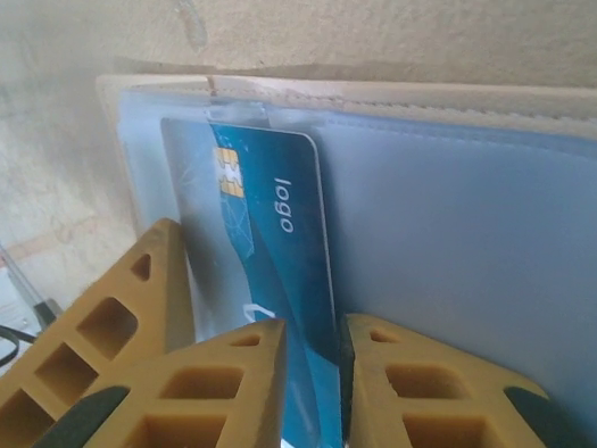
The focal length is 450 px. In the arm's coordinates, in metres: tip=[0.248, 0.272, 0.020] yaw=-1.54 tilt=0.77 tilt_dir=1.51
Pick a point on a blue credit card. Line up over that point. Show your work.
Blue credit card: pixel (276, 234)
Where the gripper would land: (320, 333)
Gap right in the image ≈ -0.011 m
Gap up in the image ≈ 0.020 m
Image right, in the arm's axes = (cos(yaw), sin(yaw)) = (cos(-1.54), sin(-1.54)) = (0.031, -1.000)
Image up, in the arm's axes = (-sin(yaw), cos(yaw)) = (1.000, 0.031)
Move = gap right * image right + gap up * image up = -0.011 * (0.031, -1.000) + 0.020 * (1.000, 0.031) = (0.020, 0.012) m
Goal = tip + move = (0.248, 0.272) + (0.020, 0.012) = (0.268, 0.284) m
Distance to move = sqrt(0.020^2 + 0.012^2) = 0.023 m
Lined up already (within 0.02 m)? 0.023 >= 0.02, so no
